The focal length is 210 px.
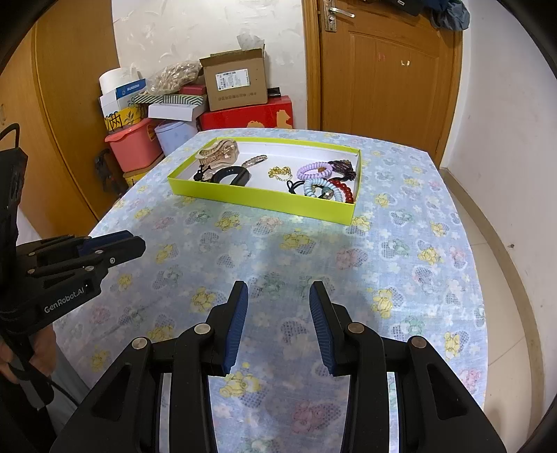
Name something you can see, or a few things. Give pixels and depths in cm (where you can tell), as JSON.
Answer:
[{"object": "purple coil tie", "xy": [315, 171]}, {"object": "gold chain", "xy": [279, 173]}, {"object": "black band", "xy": [232, 176]}, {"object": "lime-green shallow box", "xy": [258, 200], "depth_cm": 26.6}, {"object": "wooden door", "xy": [383, 70], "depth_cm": 70.1}, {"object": "pink bin", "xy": [134, 146], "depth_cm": 71.4}]

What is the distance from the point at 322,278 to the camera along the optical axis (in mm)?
200

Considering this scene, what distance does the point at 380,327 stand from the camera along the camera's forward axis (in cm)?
16.0

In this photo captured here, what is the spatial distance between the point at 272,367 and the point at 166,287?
137 millimetres

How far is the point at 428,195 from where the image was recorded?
0.274 metres

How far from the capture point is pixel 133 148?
0.717 m

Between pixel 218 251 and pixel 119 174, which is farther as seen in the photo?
pixel 119 174

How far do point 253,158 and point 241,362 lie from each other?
0.309 metres

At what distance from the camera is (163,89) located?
1.968ft

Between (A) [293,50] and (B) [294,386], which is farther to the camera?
(A) [293,50]

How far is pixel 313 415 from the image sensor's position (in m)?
0.116

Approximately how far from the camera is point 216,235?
0.820ft

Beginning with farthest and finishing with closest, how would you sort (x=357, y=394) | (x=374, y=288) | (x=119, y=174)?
(x=119, y=174), (x=374, y=288), (x=357, y=394)

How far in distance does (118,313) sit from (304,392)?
20.6 cm

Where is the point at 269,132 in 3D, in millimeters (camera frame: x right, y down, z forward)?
(-16, -237, 461)

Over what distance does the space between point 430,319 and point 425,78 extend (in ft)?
3.974

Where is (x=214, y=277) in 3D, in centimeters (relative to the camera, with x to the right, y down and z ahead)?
(-6.4, 4.4, 20.9)

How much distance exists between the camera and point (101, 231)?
0.277m
